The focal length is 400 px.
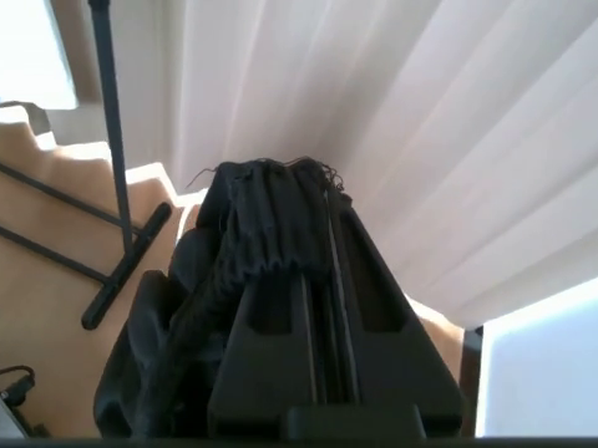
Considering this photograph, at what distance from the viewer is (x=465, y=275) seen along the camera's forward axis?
1.086m

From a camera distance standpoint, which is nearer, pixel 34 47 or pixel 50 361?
pixel 34 47

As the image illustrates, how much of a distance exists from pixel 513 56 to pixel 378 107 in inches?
8.94

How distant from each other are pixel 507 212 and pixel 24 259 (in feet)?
3.758

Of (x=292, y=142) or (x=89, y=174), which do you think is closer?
(x=292, y=142)

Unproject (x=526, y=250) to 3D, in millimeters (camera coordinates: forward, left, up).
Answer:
(934, -513, -61)

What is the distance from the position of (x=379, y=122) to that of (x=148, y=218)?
720 millimetres

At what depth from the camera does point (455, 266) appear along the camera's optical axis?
3.512 ft

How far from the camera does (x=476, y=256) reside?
3.312 ft

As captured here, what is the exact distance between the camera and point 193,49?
0.780m

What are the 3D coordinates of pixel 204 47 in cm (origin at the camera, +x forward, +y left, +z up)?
(78.7, 18.3, 34.4)

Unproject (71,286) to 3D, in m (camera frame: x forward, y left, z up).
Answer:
(1.001, 0.573, -0.159)

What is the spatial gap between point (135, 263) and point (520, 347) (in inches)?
40.29

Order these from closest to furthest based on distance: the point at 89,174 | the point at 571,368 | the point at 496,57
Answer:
1. the point at 496,57
2. the point at 571,368
3. the point at 89,174

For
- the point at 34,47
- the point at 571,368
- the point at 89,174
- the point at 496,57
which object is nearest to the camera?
the point at 496,57

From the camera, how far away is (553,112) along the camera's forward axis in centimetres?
66.2

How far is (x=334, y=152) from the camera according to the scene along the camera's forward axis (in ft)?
2.961

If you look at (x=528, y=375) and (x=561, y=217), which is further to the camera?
(x=528, y=375)

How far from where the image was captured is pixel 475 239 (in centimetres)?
96.3

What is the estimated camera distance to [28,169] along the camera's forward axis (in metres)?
1.125

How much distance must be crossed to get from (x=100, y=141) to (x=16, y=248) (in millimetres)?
384

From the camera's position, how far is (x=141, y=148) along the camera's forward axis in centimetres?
112.8

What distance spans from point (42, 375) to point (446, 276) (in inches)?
40.27
